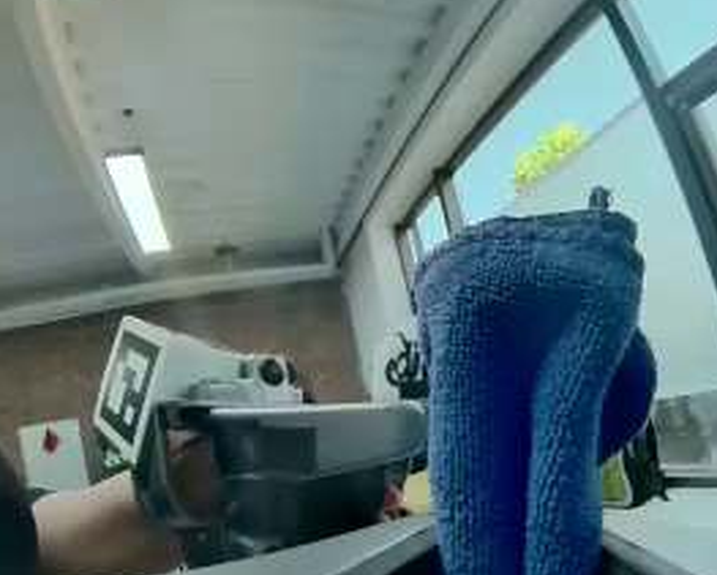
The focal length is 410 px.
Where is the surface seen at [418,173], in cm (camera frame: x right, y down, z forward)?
(40.7, -84.1, 299.5)

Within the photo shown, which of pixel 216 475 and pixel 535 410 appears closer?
pixel 535 410

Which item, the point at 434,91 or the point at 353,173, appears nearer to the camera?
the point at 434,91

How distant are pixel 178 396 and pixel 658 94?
1.700 meters

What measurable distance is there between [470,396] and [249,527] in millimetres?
149

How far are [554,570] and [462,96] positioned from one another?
97.84 inches

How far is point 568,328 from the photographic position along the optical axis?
0.254 ft

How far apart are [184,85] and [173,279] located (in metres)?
2.177

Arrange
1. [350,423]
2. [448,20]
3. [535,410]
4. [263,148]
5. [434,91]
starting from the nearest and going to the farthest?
[535,410]
[350,423]
[448,20]
[434,91]
[263,148]

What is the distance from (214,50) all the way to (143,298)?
266.6 centimetres

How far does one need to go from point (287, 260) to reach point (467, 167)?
90.92 inches

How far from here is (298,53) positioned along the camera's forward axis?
2.216 m

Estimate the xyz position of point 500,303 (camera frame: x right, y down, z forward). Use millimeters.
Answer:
(29, 3, 84)

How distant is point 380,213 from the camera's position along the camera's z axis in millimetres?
3543

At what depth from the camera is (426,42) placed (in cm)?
218.9

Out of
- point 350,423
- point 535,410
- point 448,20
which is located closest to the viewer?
point 535,410

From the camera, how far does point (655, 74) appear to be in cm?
119.8

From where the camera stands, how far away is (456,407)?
8.2cm

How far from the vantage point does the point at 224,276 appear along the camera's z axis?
4168mm

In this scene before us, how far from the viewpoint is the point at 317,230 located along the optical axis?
169.79 inches

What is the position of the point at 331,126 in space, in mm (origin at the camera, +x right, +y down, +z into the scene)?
(-221, -1085, 2847)

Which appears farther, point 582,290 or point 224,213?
point 224,213

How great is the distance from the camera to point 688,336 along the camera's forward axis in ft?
4.053
